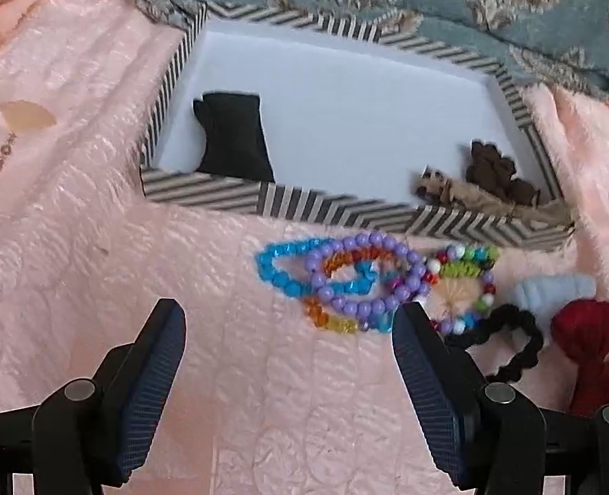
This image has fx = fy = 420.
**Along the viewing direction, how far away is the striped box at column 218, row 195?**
Somewhere near 26.3 centimetres.

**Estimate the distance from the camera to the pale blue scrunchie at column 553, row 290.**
It's about 24.8 centimetres away.

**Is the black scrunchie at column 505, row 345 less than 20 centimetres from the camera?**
No

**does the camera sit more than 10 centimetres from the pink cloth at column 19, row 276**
Yes

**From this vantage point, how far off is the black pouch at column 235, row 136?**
Maybe 27.9 centimetres.

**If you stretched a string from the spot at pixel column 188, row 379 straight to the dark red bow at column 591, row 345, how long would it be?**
Roughly 24.6 centimetres in a straight line.

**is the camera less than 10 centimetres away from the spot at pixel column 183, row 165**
No

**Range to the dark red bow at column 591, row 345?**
22.2 centimetres, roughly.

